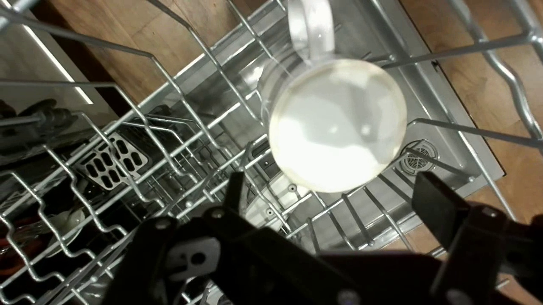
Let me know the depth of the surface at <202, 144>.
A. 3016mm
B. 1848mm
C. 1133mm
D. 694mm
D. 694mm
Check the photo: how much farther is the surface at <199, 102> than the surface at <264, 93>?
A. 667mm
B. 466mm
B. 466mm
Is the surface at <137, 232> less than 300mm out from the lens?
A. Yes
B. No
A. Yes
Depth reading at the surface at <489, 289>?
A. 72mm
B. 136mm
A. 72mm
